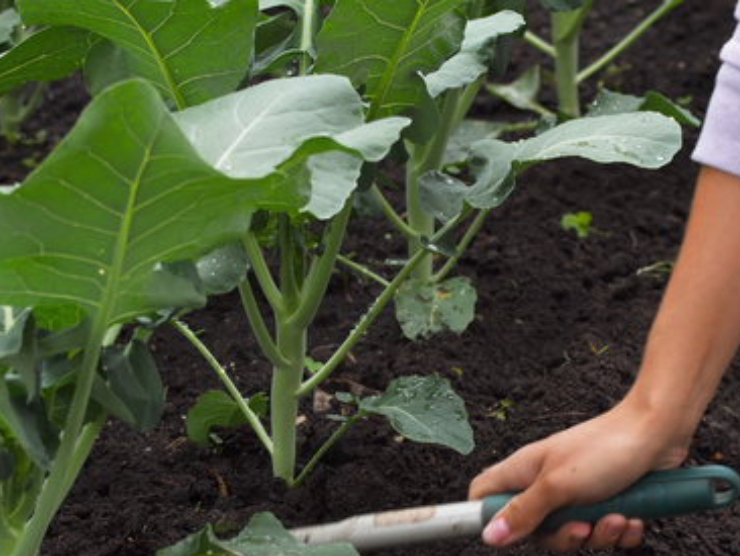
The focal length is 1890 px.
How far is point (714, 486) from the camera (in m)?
1.01
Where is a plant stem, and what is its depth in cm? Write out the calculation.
Location: (429, 164)
Opposite edges: (415, 278), (478, 77)
Size in the image = √((478 - 415)² + (278 - 77)²) = 211 px
Physical size ≈ 15.4 cm
Depth = focal length · physical size / size in the image = 1890 · 15.4 / 211 = 137.9 cm
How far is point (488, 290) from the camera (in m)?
1.50
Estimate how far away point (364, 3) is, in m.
1.03
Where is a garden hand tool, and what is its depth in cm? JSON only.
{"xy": [478, 514], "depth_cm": 103.2}
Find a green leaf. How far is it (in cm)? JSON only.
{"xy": [108, 215], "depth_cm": 85.8}
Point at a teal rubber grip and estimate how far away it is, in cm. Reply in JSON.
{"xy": [648, 498], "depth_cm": 100.0}
